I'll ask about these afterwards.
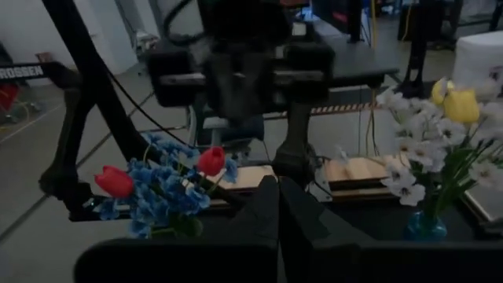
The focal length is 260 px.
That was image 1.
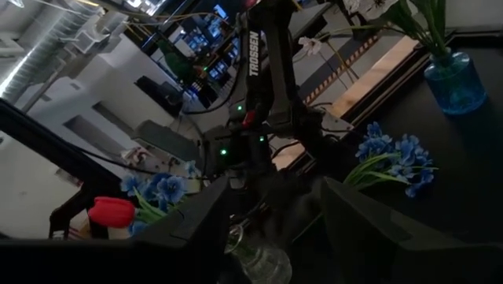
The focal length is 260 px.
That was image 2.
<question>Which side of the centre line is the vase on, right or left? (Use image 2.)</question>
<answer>Right.</answer>
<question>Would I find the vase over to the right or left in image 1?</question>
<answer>Right.</answer>
